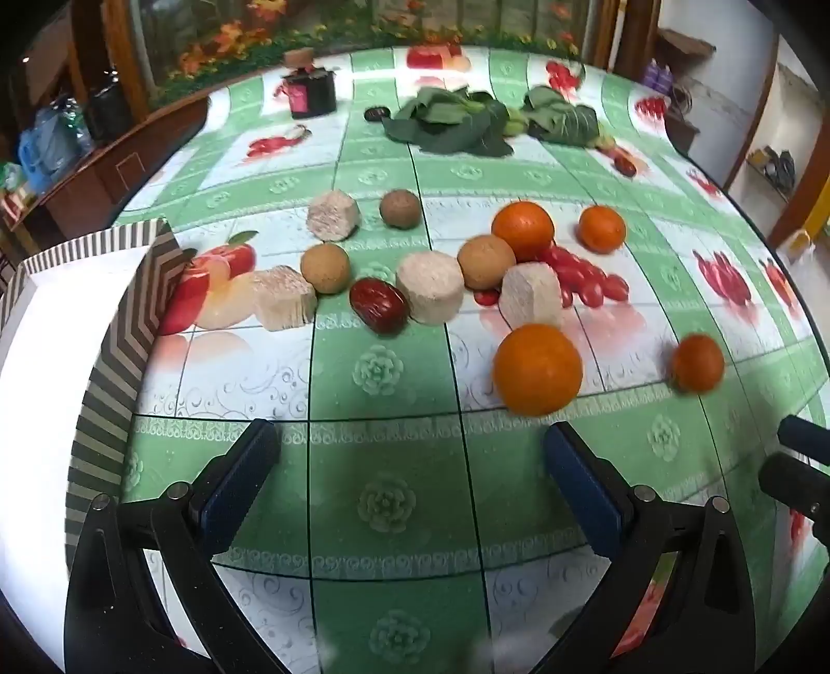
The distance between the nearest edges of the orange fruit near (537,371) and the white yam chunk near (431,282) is 3.1 cm.
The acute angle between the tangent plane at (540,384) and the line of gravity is 44 degrees.
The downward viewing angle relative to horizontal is 58 degrees.
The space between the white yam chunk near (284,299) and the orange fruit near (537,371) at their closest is 7.7 cm.
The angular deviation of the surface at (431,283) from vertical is 79 degrees.
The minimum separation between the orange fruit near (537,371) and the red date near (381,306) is 3.9 cm.
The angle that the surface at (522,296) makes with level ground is 77 degrees.
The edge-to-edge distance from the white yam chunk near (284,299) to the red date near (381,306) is 1.7 cm.
